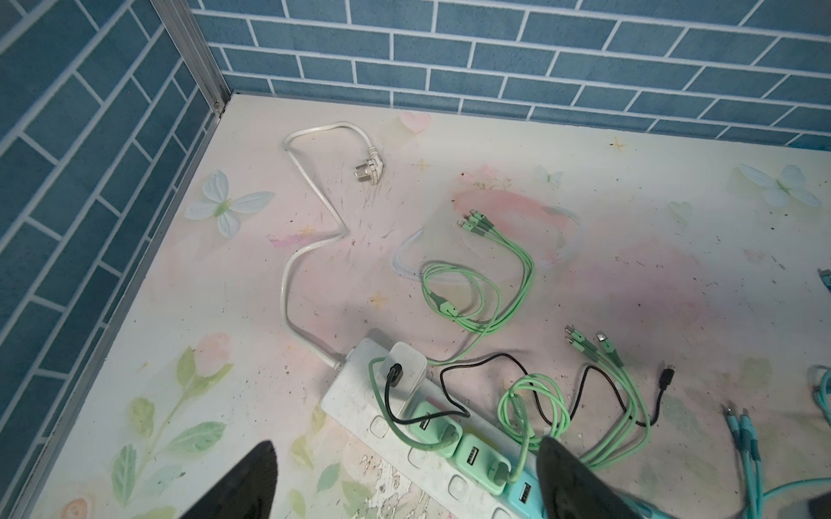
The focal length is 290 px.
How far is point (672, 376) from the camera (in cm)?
33.1
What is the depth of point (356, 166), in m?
0.410
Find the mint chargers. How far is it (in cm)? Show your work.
Position in the image: (479, 458)
Edge pixels: (472, 479), (493, 449)
Apparent size = √((493 − 472)² + (479 − 449)²) = 37 px
Physical size ≈ 2.7 cm
Distance = focal length × physical size ÷ apparent size = 290 × 2.7 ÷ 37 = 21.2 cm
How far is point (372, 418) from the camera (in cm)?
27.7
